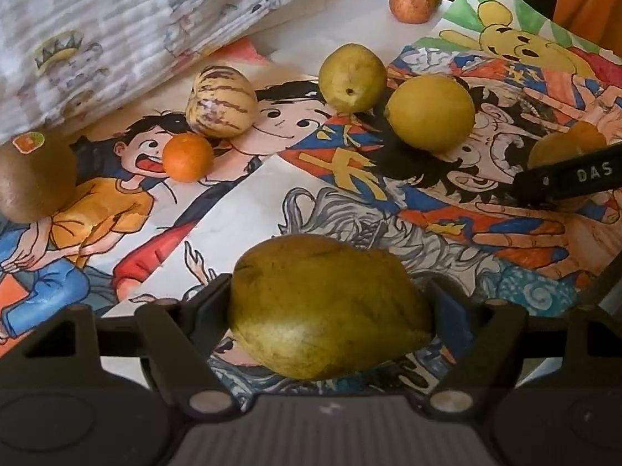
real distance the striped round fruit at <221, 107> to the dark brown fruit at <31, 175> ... 5.3 inches.
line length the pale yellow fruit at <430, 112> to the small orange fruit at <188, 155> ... 6.3 inches.
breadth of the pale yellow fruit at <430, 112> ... 2.3 inches.
